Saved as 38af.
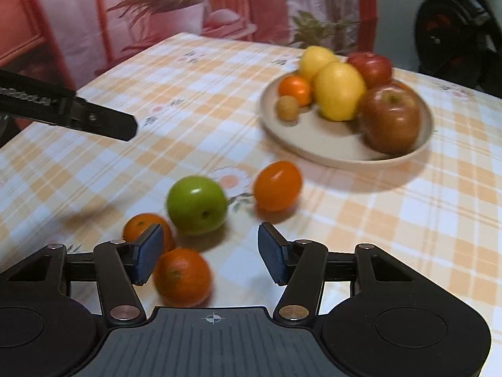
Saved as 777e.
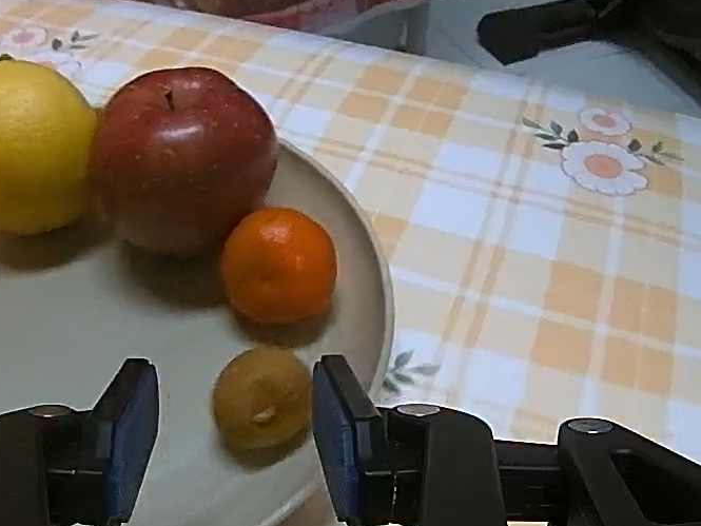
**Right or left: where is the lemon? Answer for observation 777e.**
left

